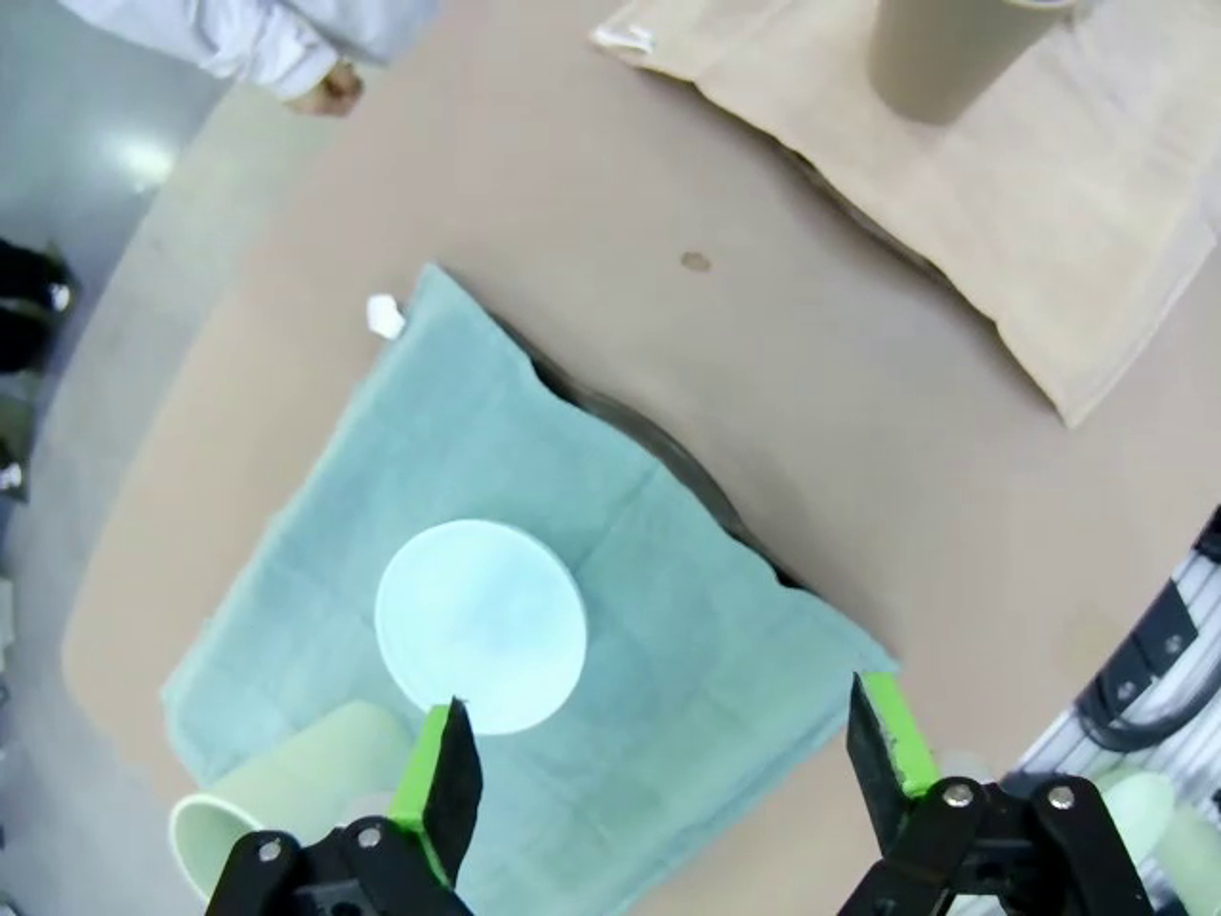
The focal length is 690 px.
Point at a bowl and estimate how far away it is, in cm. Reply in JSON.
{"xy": [477, 626], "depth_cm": 35.3}
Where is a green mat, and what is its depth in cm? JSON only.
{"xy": [630, 571], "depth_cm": 37.5}
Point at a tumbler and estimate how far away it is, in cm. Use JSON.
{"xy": [289, 800], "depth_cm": 28.4}
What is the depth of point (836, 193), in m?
0.340
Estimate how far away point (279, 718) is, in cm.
42.0
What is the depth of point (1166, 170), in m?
0.308
